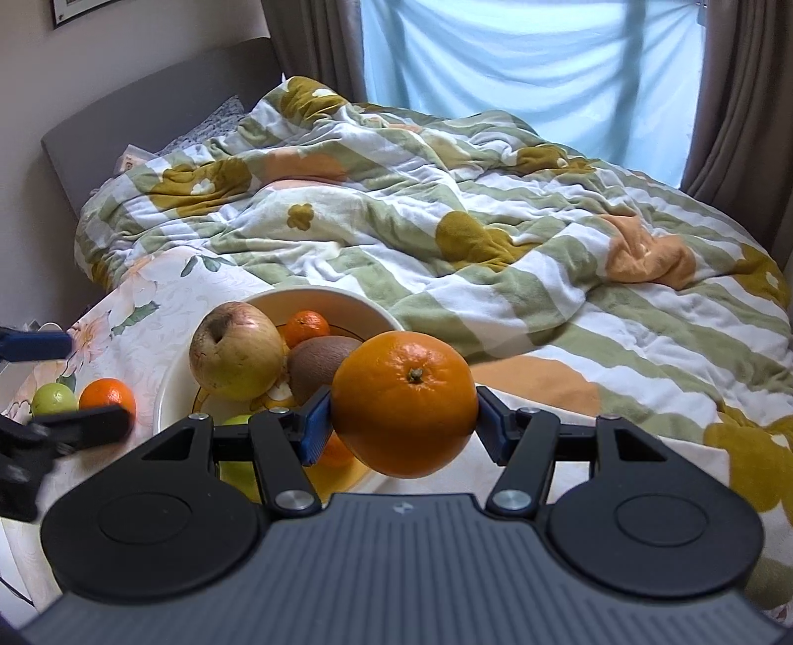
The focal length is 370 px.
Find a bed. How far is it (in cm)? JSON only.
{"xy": [569, 277], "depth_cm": 54.0}
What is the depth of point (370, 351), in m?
0.121
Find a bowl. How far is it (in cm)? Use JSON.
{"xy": [346, 302], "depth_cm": 28.7}
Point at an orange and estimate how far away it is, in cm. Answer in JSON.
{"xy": [404, 405], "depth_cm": 10.8}
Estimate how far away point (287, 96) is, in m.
0.986
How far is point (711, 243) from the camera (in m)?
0.583
